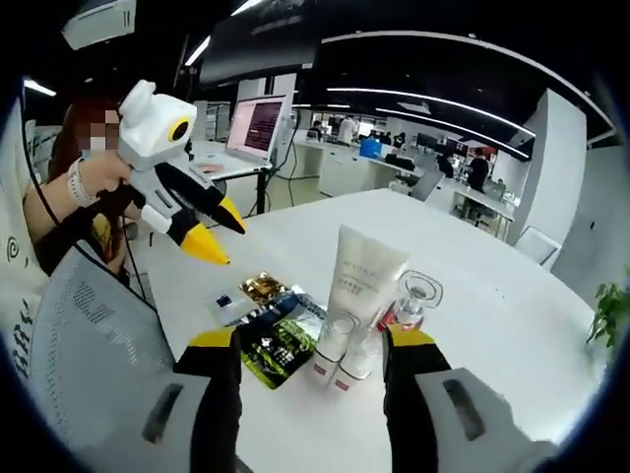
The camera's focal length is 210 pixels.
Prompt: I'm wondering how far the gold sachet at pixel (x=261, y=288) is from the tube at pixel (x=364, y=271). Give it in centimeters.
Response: 23.6 centimetres.

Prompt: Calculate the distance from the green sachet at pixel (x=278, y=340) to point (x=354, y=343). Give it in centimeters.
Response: 15.0 centimetres.

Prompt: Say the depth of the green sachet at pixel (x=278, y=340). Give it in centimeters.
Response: 25.8 centimetres.

